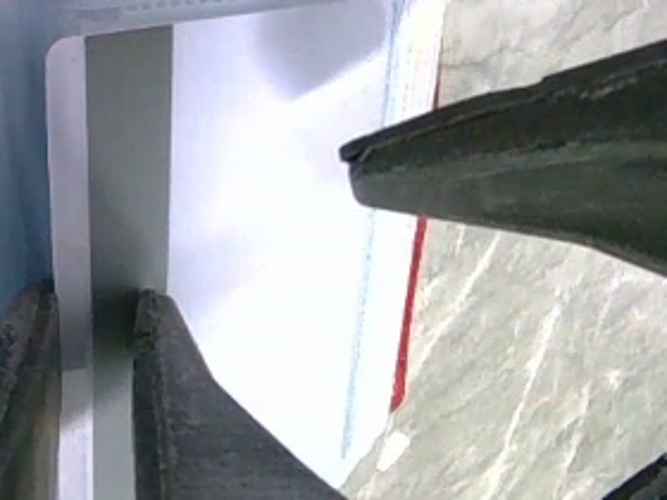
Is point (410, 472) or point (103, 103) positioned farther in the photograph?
point (410, 472)

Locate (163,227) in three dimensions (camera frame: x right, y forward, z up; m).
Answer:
(-0.024, 0.141, 0.003)

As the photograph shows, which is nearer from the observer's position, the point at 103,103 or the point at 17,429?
the point at 17,429

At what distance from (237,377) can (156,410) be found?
0.07 meters

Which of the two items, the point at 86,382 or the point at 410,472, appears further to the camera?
the point at 410,472

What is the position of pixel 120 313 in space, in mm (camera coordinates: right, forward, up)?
(-30, 142, -9)

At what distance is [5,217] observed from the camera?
13.2 centimetres

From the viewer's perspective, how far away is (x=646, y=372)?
1.068ft

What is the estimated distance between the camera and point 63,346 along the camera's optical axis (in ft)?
0.45

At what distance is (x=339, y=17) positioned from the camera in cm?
14.8

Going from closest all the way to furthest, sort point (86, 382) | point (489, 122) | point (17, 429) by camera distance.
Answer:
point (17, 429) < point (489, 122) < point (86, 382)

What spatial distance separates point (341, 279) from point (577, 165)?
64 mm

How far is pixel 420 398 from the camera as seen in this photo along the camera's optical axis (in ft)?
0.81

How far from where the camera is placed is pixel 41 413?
94mm

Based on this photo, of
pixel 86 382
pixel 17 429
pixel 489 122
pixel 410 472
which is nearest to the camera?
pixel 17 429

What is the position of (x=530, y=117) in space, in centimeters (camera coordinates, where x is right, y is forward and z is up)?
(1.9, 10.8, 1.4)

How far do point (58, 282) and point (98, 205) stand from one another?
0.01 m

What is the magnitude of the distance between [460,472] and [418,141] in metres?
0.17

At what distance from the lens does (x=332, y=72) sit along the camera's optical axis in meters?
0.15

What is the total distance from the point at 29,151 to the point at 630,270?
0.20 m

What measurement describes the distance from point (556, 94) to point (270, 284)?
6.5 cm

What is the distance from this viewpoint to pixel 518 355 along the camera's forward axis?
26.9 centimetres

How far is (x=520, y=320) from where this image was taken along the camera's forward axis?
262mm
